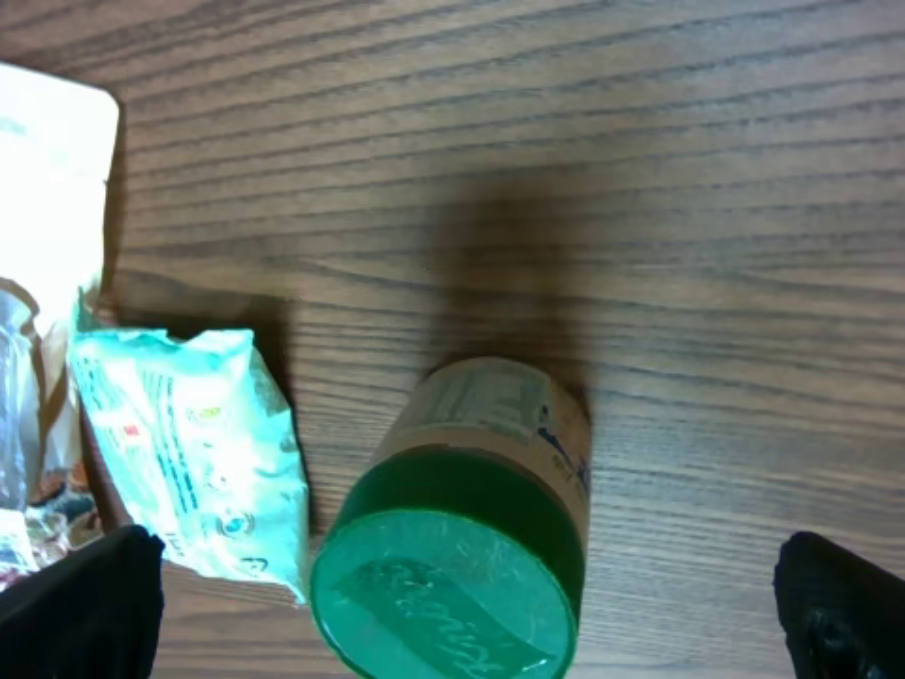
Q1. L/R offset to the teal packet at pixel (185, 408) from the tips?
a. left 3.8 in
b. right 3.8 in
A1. a.

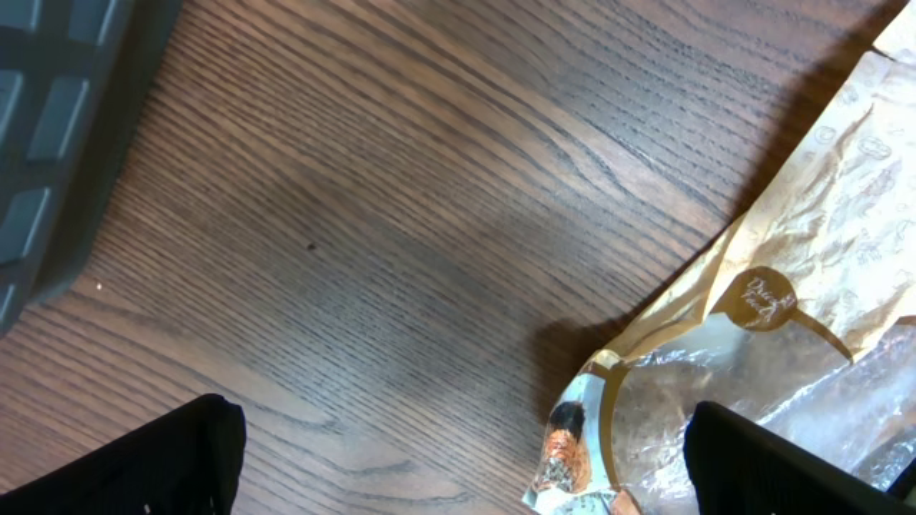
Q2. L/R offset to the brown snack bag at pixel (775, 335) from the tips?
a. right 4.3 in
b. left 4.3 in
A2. a.

